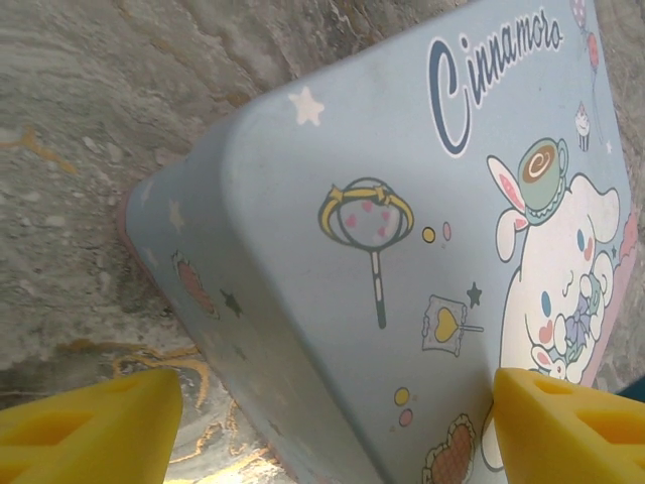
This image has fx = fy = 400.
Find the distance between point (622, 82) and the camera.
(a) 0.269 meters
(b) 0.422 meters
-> (b)
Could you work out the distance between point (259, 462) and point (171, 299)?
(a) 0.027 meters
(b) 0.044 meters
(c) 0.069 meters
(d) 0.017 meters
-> (c)
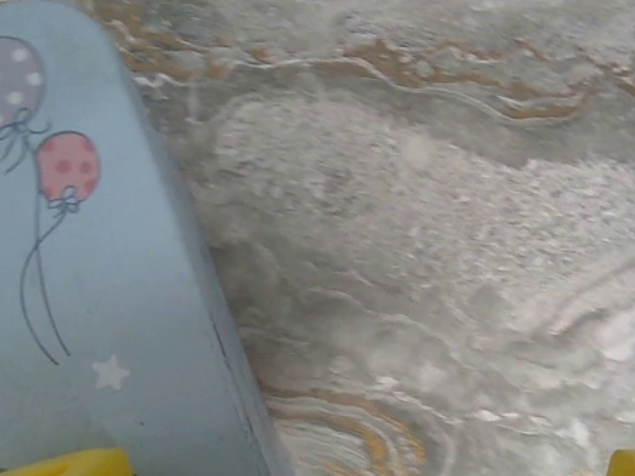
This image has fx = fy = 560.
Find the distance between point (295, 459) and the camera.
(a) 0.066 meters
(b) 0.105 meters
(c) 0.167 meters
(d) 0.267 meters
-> (c)
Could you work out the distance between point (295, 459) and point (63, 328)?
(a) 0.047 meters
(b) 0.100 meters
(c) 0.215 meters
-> (b)
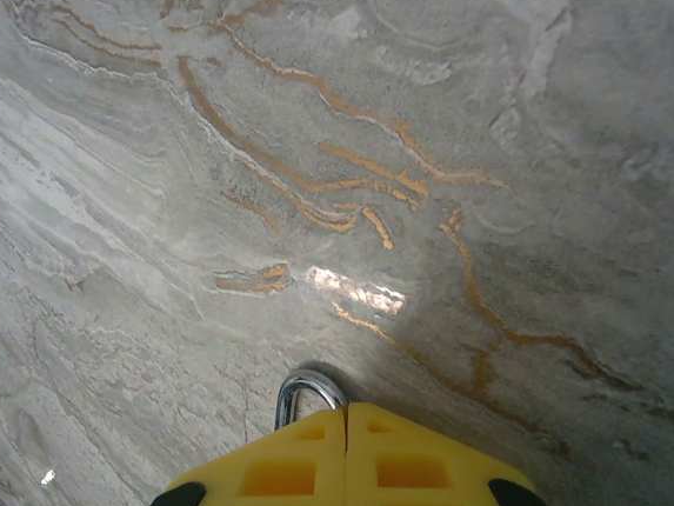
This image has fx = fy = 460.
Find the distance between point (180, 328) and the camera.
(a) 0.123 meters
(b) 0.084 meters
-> (a)
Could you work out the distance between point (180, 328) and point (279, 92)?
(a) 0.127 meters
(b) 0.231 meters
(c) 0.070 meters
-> (c)
